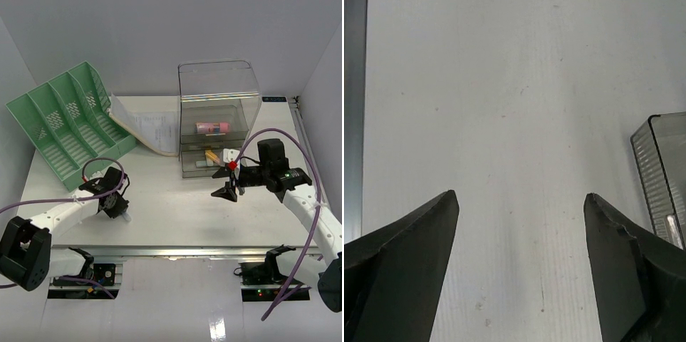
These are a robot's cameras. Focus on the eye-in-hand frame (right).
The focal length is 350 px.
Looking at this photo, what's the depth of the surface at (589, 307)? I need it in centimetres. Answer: About 30.5 cm from the camera.
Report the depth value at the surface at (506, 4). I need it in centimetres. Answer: 37.7 cm, roughly.
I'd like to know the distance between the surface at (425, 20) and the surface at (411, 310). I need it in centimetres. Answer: 33.9 cm
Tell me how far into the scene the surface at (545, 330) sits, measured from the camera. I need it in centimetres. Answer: Roughly 30.0 cm from the viewpoint.
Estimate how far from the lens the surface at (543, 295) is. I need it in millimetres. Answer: It's roughly 307 mm from the lens.
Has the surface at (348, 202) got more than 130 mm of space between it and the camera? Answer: yes
